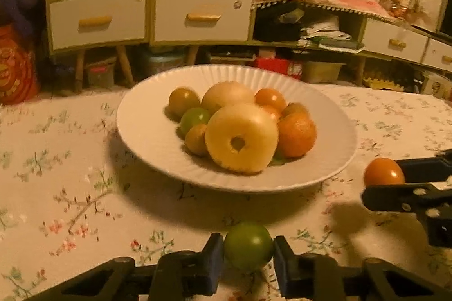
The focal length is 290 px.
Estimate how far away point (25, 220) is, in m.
0.17
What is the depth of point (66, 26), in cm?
79.8
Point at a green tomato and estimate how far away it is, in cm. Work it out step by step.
Position in the image: (248, 244)
Edges: (248, 223), (248, 272)
Span in the image = 272 - 223 = 49 px
Physical span ~ 2.7 cm
Depth = focal length * physical span / span in the image = 290 * 2.7 / 49 = 16.0 cm
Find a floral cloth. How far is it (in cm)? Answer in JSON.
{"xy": [55, 199], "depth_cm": 18.9}
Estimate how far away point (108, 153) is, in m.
0.24
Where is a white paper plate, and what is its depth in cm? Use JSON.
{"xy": [146, 130], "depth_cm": 23.0}
